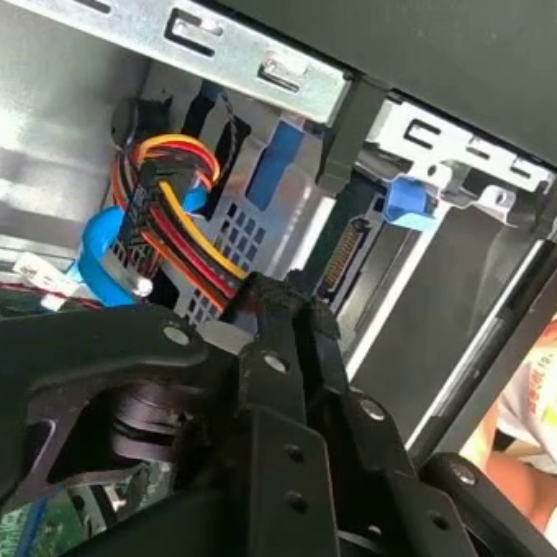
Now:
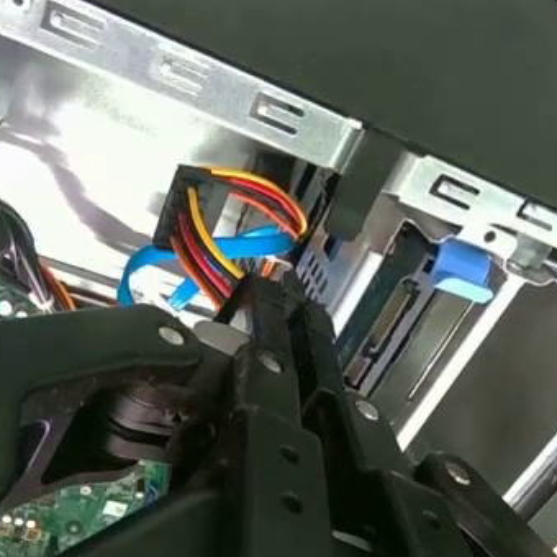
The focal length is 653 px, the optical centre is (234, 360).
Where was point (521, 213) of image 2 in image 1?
[469, 147]
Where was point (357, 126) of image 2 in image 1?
[346, 78]
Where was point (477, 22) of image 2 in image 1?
out of view
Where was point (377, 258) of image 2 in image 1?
[330, 202]
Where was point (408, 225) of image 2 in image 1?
[354, 166]
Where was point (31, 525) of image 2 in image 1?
out of view
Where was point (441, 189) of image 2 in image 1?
[412, 132]
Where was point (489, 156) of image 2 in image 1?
[454, 98]
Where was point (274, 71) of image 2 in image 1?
[286, 28]
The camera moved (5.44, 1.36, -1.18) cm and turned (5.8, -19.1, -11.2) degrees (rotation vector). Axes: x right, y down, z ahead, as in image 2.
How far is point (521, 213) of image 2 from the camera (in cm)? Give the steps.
Same point in image 1: (469, 147)
Lens distortion: small
With the camera's turn undone = (469, 147) rotated by (-5.8, 19.1, 11.2) degrees = (789, 263)
Shift in x = 789 − 521 = 268 px
Pixels from centre = 789 − 234 = 555 px
Depth = (focal length × move right − pixels from centre × move ahead) ÷ shift = (653 × 5.44 − 555 × (-1.18)) ÷ 268 = (3552.32 − (-654.9)) ÷ 268 = 4207.22 ÷ 268 = 15.7 cm
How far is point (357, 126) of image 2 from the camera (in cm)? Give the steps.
Same point in image 1: (346, 78)
Lens distortion: small
With the camera's turn undone = (346, 78) rotated by (-5.8, 19.1, 11.2) degrees = (637, 173)
Shift in x = 637 − 357 = 280 px
Pixels from centre = 637 − 234 = 403 px
Depth = (focal length × move right − pixels from centre × move ahead) ÷ shift = (653 × 5.44 − 403 × (-1.18)) ÷ 280 = (3552.32 − (-475.54)) ÷ 280 = 4027.86 ÷ 280 = 14.4 cm
